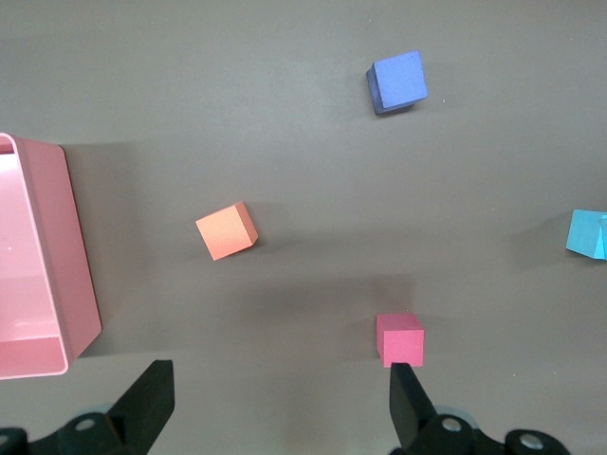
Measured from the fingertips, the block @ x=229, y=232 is 35.1 cm away.
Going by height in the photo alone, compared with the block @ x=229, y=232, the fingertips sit lower.
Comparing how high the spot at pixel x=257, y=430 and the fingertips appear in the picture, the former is lower.
